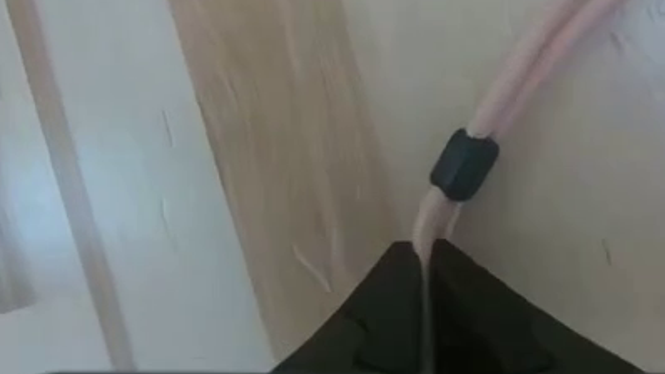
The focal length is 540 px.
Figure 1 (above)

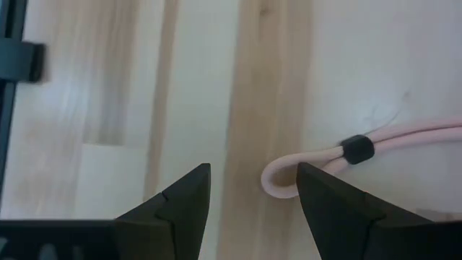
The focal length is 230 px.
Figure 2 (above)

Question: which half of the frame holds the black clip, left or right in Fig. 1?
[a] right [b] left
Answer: a

